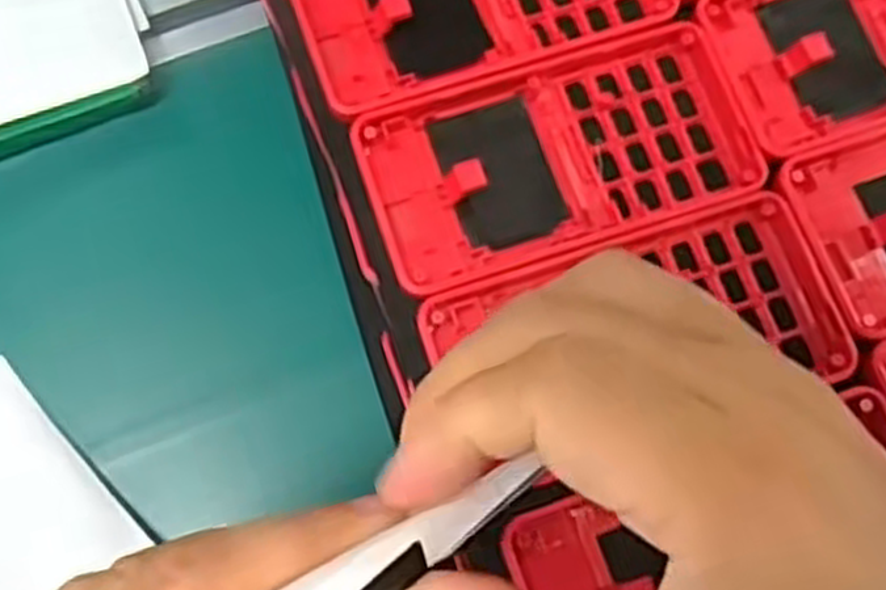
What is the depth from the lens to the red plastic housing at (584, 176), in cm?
32.3
